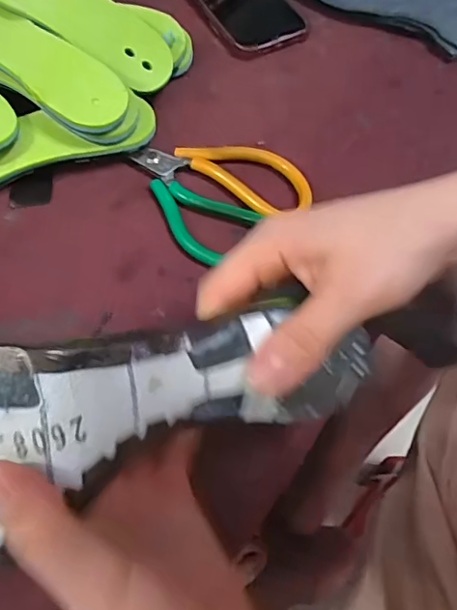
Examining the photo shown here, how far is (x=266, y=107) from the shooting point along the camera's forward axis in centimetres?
43.8

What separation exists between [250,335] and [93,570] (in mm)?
104

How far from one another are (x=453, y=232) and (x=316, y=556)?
0.549 meters

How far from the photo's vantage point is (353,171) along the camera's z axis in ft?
1.401

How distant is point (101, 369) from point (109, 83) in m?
0.254

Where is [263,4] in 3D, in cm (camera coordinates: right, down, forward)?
(3.3, -28.2, 47.7)

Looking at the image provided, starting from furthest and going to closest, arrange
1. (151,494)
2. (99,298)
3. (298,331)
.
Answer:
1. (99,298)
2. (151,494)
3. (298,331)

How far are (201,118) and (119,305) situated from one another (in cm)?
17.9

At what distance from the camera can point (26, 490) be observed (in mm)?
184

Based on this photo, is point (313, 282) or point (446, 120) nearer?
point (313, 282)

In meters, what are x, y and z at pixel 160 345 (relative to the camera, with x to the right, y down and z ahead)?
(-0.027, 0.015, 0.214)

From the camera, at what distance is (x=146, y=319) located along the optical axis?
353 millimetres

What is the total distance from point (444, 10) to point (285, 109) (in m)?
0.180

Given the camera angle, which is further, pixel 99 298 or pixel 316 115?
pixel 316 115

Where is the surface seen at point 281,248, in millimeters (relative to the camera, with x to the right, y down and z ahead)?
(23, -25, 236)

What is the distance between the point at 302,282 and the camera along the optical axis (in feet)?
0.793

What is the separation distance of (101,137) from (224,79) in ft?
0.436

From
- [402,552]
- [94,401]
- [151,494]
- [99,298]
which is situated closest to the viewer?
[94,401]

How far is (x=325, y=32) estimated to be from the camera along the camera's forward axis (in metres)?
0.466

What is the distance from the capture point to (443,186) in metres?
0.244

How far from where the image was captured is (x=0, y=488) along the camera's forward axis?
0.180 metres

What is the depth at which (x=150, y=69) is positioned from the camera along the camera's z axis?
0.409 m
